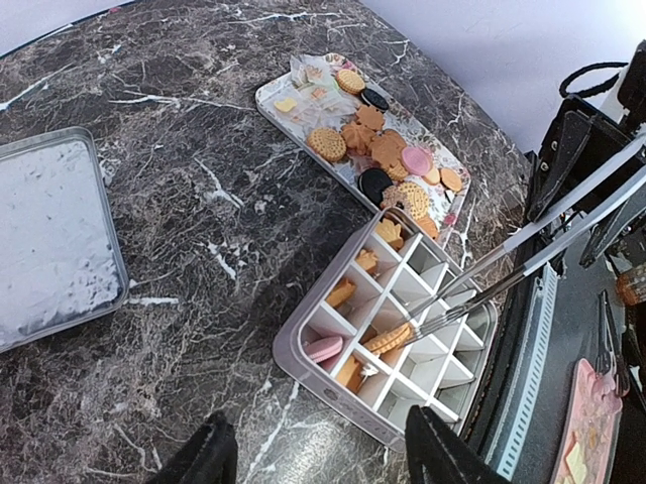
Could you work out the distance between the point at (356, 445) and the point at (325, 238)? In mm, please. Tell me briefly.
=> About 205 millimetres apart.
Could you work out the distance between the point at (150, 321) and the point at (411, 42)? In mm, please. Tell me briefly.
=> About 759 millimetres apart.
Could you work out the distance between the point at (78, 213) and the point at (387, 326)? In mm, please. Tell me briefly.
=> About 294 millimetres apart.
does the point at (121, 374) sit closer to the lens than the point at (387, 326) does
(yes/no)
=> Yes.
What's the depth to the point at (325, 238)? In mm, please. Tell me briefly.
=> Close to 355 millimetres.
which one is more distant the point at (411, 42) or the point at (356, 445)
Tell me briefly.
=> I'd go with the point at (411, 42).
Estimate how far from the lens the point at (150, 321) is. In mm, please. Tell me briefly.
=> Its depth is about 251 millimetres.
